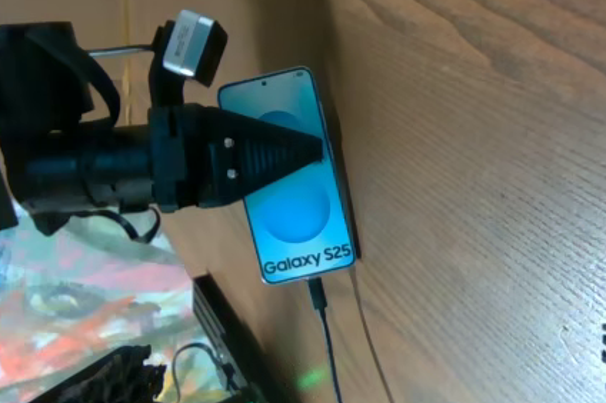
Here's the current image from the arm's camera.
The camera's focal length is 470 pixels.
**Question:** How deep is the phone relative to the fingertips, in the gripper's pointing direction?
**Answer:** ~224 mm

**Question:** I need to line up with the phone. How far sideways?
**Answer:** 48 mm to the left

